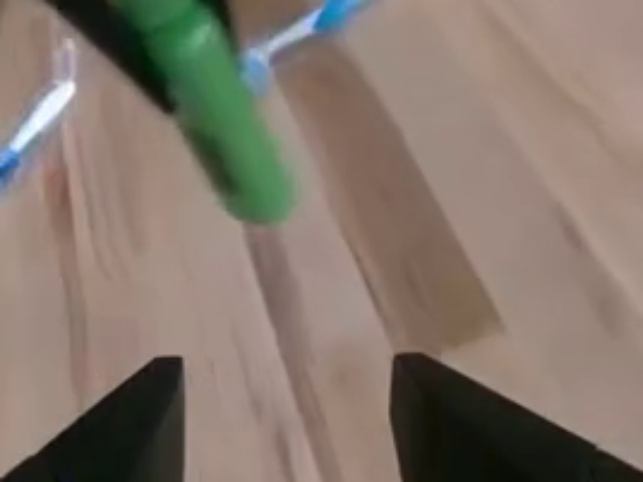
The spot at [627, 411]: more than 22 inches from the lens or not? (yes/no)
no
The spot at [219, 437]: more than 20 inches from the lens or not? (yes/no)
no
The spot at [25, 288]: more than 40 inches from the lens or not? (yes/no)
no
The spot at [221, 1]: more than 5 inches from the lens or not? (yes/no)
yes
